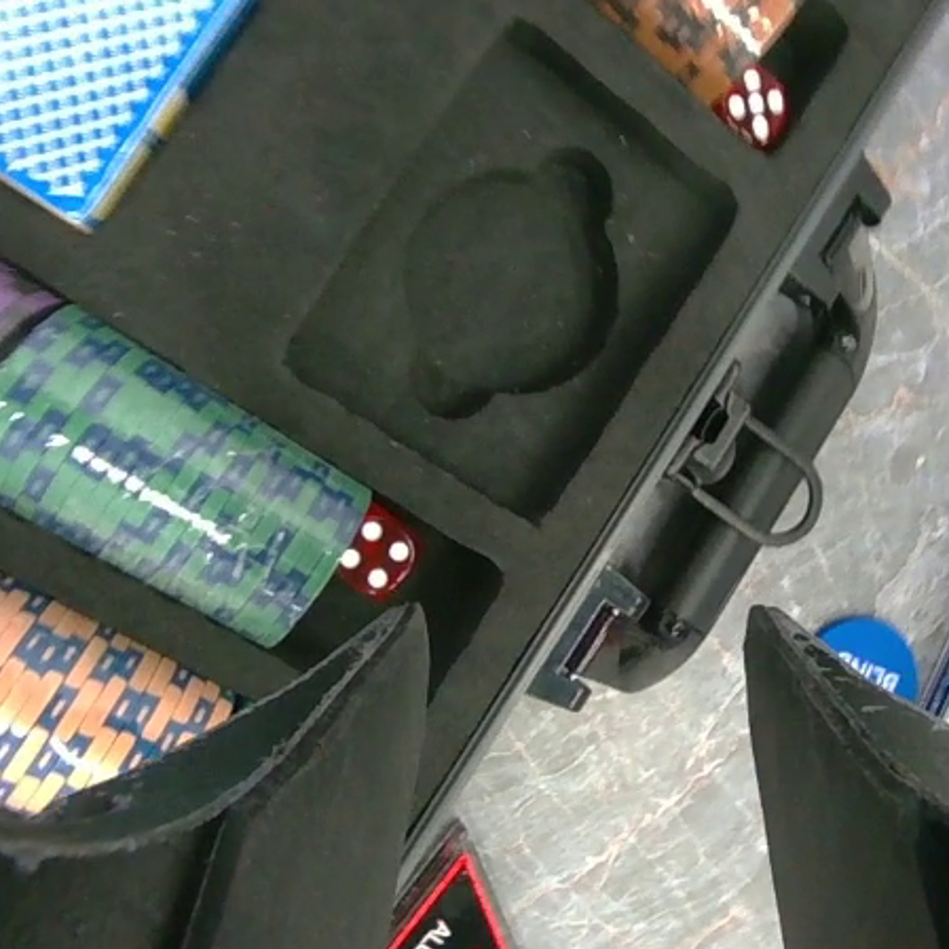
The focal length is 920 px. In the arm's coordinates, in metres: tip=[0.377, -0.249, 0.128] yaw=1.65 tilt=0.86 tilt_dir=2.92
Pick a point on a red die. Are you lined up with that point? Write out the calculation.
Red die: pixel (381, 554)
Spot straight below the gripper: (502, 573)
Error right in the image: about -0.026 m
Error up in the image: about 0.005 m
Image right, in the arm's axes = (cos(yaw), sin(yaw)) = (cos(1.65), sin(1.65)) = (-0.079, 0.997)
Image up, in the arm's axes = (-sin(yaw), cos(yaw)) = (-0.997, -0.079)
Move = error right * image right + error up * image up = -0.026 * (-0.079, 0.997) + 0.005 * (-0.997, -0.079) = (-0.003, -0.026) m
Target = tip + move = (0.377, -0.249) + (-0.003, -0.026) = (0.374, -0.275) m
Length of the move = sqrt((-0.003)^2 + (-0.026)^2) = 0.026 m
Lined up (within 0.02 m)? 0.026 >= 0.02, so no
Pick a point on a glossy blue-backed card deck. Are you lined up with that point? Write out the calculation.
Glossy blue-backed card deck: pixel (45, 83)
Spot straight below the gripper: (502, 573)
Error right in the image: about -0.084 m
Error up in the image: about 0.094 m
Image right, in the arm's axes = (cos(yaw), sin(yaw)) = (cos(1.65), sin(1.65)) = (-0.079, 0.997)
Image up, in the arm's axes = (-sin(yaw), cos(yaw)) = (-0.997, -0.079)
Move = error right * image right + error up * image up = -0.084 * (-0.079, 0.997) + 0.094 * (-0.997, -0.079) = (-0.087, -0.091) m
Target = tip + move = (0.377, -0.249) + (-0.087, -0.091) = (0.290, -0.340) m
Length of the move = sqrt((-0.087)^2 + (-0.091)^2) = 0.126 m
Lined up (within 0.02 m)? 0.126 >= 0.02, so no
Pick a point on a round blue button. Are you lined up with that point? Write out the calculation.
Round blue button: pixel (861, 639)
Spot straight below the gripper: (502, 573)
Error right in the image: about 0.132 m
Error up in the image: about -0.037 m
Image right, in the arm's axes = (cos(yaw), sin(yaw)) = (cos(1.65), sin(1.65)) = (-0.079, 0.997)
Image up, in the arm's axes = (-sin(yaw), cos(yaw)) = (-0.997, -0.079)
Move = error right * image right + error up * image up = 0.132 * (-0.079, 0.997) + (-0.037) * (-0.997, -0.079) = (0.026, 0.135) m
Target = tip + move = (0.377, -0.249) + (0.026, 0.135) = (0.403, -0.114) m
Length of the move = sqrt(0.026^2 + 0.135^2) = 0.137 m
Lined up (within 0.02 m)? 0.137 >= 0.02, so no
